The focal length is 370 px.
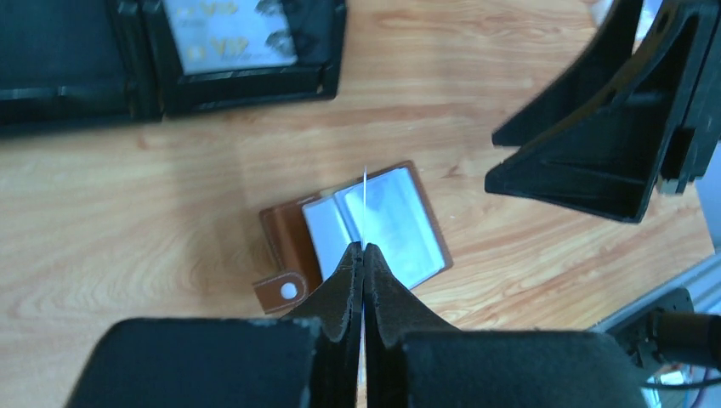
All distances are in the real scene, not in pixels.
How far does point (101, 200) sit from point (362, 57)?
0.23m

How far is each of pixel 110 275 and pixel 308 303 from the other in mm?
195

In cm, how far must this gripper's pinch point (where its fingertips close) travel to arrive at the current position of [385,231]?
14.9

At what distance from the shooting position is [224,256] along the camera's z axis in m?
0.25

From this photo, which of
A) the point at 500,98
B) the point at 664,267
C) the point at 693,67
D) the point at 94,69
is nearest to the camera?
the point at 693,67

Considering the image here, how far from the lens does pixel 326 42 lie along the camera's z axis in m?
0.25

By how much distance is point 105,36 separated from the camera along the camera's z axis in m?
0.24

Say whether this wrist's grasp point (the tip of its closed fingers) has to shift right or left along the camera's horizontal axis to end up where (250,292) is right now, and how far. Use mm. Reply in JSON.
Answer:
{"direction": "left", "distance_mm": 80}

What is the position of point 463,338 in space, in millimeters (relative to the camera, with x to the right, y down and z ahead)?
(8, 12, 32)

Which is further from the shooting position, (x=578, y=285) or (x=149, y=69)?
(x=578, y=285)

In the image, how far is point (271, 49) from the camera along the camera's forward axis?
0.938 feet

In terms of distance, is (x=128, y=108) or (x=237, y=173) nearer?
(x=128, y=108)

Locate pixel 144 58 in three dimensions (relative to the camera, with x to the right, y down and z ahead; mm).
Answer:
(-118, -80, 194)

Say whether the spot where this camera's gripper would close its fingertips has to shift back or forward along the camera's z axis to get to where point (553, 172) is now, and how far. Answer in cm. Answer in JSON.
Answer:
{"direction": "forward", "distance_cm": 5.1}

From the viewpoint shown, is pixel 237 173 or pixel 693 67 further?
pixel 237 173

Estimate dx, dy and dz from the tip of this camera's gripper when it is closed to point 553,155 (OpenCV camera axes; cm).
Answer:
(10.1, -4.5, 4.6)

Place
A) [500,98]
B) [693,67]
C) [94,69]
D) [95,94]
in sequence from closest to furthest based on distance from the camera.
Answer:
1. [693,67]
2. [95,94]
3. [94,69]
4. [500,98]

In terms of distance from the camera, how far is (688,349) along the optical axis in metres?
0.41

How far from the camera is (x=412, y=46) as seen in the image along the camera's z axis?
36.2 centimetres

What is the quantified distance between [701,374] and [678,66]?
55.3 cm

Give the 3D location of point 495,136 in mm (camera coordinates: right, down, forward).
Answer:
(94, -52, 268)

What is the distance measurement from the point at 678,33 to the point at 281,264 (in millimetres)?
245

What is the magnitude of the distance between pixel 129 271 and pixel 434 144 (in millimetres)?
268

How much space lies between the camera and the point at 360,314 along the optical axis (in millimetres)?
83

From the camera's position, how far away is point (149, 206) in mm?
235

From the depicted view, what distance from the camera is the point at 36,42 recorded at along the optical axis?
0.22 metres

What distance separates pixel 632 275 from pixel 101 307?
1.857ft
